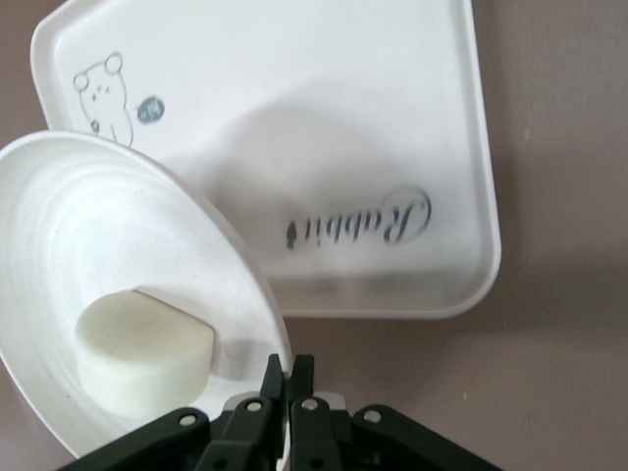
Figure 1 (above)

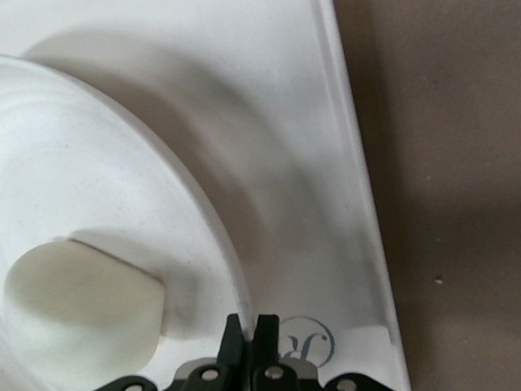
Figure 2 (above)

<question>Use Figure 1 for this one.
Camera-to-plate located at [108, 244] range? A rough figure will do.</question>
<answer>Estimated at 8 inches.</answer>
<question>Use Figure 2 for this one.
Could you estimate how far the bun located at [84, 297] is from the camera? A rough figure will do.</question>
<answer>The camera is 7 inches from the bun located at [84, 297].</answer>
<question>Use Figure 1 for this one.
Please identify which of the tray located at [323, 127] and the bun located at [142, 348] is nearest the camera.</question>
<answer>The closer one is the bun.</answer>
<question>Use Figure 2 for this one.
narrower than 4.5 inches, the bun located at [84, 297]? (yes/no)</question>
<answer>yes</answer>
